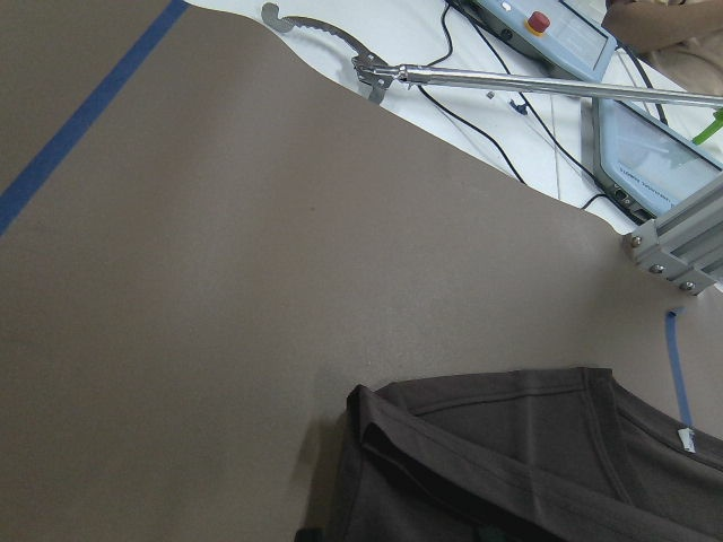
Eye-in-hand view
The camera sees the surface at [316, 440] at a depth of 227 mm.
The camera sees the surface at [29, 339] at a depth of 197 mm.
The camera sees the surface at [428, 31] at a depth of 679 mm.
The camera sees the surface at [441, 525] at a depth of 232 mm.
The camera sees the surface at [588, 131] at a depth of 739 mm.
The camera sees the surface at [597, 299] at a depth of 367 mm.
